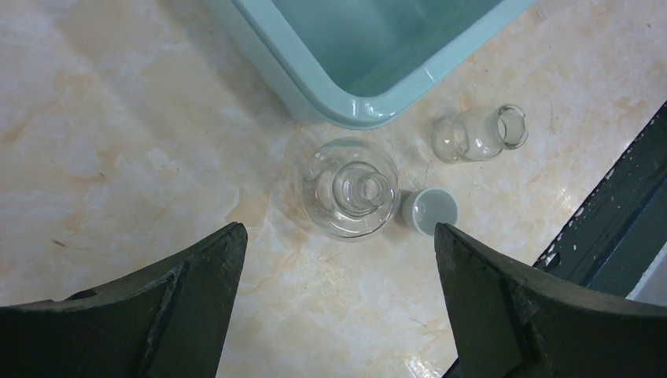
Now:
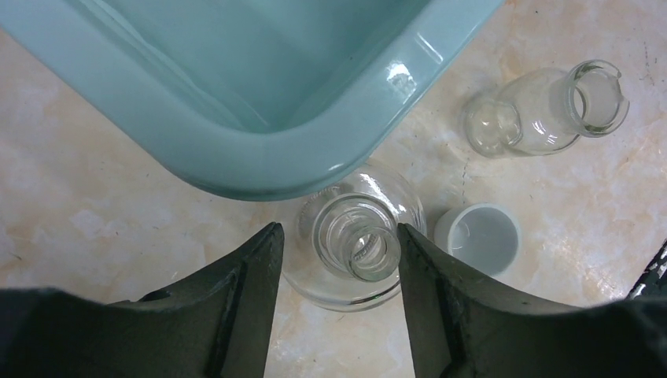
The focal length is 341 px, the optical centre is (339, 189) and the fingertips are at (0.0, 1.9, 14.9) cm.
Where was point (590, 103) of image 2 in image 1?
[508, 130]
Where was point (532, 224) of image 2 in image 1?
[468, 214]
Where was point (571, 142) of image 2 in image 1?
[497, 154]
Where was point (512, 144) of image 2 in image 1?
[462, 154]
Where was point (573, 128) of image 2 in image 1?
[498, 144]
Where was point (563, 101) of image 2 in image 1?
[493, 127]
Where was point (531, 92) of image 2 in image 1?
[475, 119]
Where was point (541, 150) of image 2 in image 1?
[479, 158]
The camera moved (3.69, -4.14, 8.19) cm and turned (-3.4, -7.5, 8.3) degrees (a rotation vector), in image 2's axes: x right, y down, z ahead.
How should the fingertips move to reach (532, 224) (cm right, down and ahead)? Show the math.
In image 1: (468, 214)
Lens distortion: small
Corrected for the turn = (468, 214) rotated by (3.4, 7.5, -8.3) degrees = (523, 171)
Disparity in y = 171 - 224 = -53 px
Pixels from centre = 171 - 189 = -18 px
Depth = (focal length · move down - pixels from centre · move ahead) / disparity = (341 · (-4.14) - (-18) · 8.19) / (-53) = (-1411.74 - (-147.42)) / (-53) = -1264.32 / (-53) = 23.9 cm
Right of the camera = (x - centre x) · depth / focal length = (532 - 339) · 23.9 / 341 = 13.5 cm
Down from the camera = (y - centre y) · depth / focal length = (224 - 189) · 23.9 / 341 = 2.5 cm
Offset = (right, down, depth) - fingertips = (13.5, 2.5, 23.9) - (0.0, 1.9, 14.9) = (13.5, 0.6, 9.0) cm
Between the fingers? no
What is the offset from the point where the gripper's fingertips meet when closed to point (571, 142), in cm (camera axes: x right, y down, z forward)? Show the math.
In image 1: (497, 154)
Lens distortion: small
Corrected for the turn = (497, 154) rotated by (3.4, 7.5, -8.3) degrees = (548, 102)
Disparity in y = 102 - 142 = -40 px
Pixels from centre = 102 - 189 = -87 px
Depth = (focal length · move down - pixels from centre · move ahead) / disparity = (341 · (-4.14) - (-87) · 8.19) / (-40) = (-1411.74 - (-712.53)) / (-40) = -699.21 / (-40) = 17.5 cm
Right of the camera ≈ 12.1 cm
Down from the camera ≈ -2.4 cm
Offset = (right, down, depth) - fingertips = (12.1, -2.4, 17.5) - (0.0, 1.9, 14.9) = (12.1, -4.3, 2.6) cm
Between the fingers? no
